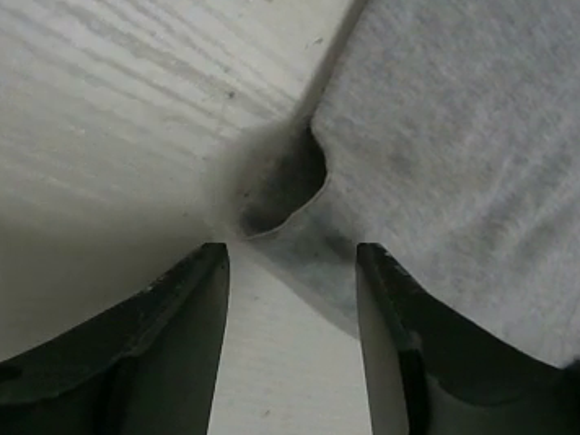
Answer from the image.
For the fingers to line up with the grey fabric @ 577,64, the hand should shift 11 centimetres to the right.
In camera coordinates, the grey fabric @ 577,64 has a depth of 24 centimetres.
